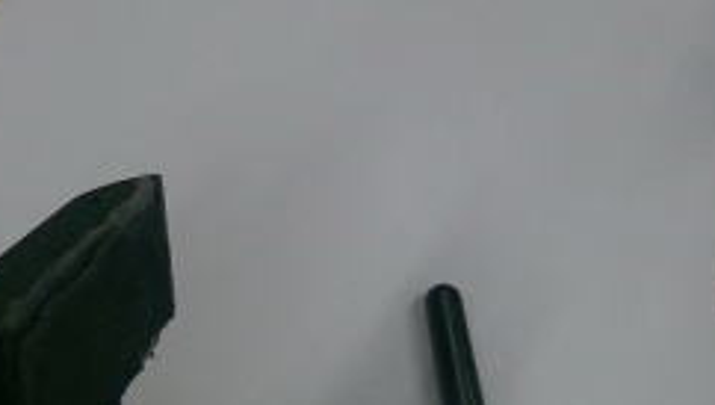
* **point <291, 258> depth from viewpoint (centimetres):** 21.8
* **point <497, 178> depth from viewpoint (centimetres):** 24.3
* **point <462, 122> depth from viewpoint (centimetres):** 25.8
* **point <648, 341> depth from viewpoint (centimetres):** 20.8
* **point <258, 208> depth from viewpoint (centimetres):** 22.9
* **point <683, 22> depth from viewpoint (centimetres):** 30.6
